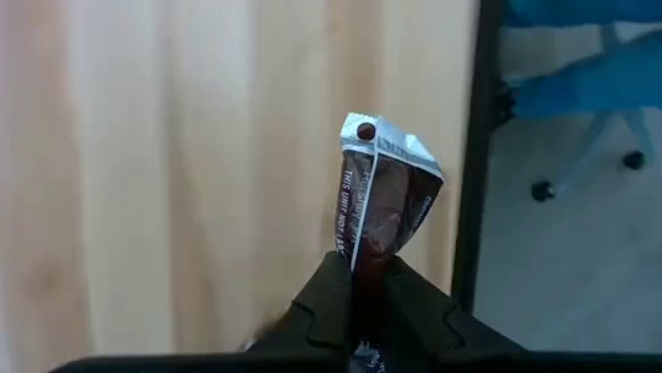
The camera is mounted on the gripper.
The wrapper near column 363, row 254 lies at roughly 10cm from the camera.
From where the picture was taken, the dark brown candy near column 379, row 199 is about 10cm away.
The camera's distance to the point at column 27, row 303 comes out to 21cm.
The camera's distance to the point at column 184, row 203 comes out to 23cm.
With the point at column 293, row 261 set to zero depth, the point at column 625, row 290 sits at 132cm.
Comparing the point at column 135, row 85 and the point at column 601, row 152, the smaller distance from the camera belongs to the point at column 135, row 85.
The estimated depth of the point at column 510, row 243 from the camera is 135cm.
The direct distance between the point at column 184, row 203 and the wrapper near column 363, row 254 works out to 16cm.
